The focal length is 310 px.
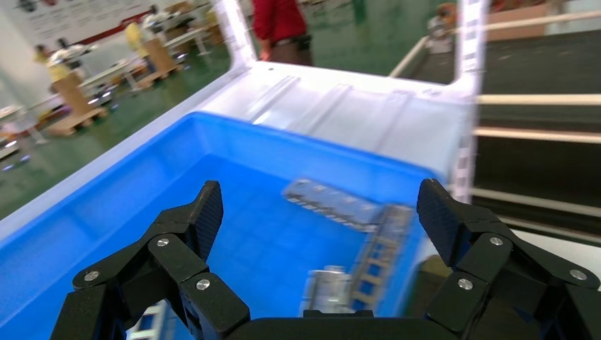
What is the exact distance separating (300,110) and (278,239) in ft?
1.18

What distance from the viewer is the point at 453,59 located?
4.806 ft

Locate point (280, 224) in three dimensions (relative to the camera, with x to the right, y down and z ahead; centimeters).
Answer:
(-2.6, 6.4, 39.2)

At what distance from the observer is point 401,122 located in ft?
1.84

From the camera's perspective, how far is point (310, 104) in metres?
0.67

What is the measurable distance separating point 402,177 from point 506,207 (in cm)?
104.1

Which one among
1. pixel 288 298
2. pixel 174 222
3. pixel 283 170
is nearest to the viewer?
pixel 174 222

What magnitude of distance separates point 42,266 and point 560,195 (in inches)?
58.28

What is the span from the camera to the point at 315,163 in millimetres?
397

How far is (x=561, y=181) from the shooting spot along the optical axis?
117.1 centimetres

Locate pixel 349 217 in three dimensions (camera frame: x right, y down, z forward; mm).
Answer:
(57, 52, 361)

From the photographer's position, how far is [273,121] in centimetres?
64.8

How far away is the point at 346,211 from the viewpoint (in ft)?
1.21

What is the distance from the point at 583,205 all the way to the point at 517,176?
0.22 meters

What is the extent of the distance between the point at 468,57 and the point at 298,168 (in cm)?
33.4

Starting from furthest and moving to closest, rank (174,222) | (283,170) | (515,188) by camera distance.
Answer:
(515,188)
(283,170)
(174,222)

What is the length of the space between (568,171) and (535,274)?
1.48 m

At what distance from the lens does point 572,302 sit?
0.270 ft

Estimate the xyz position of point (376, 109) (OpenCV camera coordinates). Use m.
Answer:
(0.148, -0.126, 0.605)

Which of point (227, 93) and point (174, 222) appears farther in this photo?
point (227, 93)

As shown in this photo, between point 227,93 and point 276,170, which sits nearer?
point 276,170

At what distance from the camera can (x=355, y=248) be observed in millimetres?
343
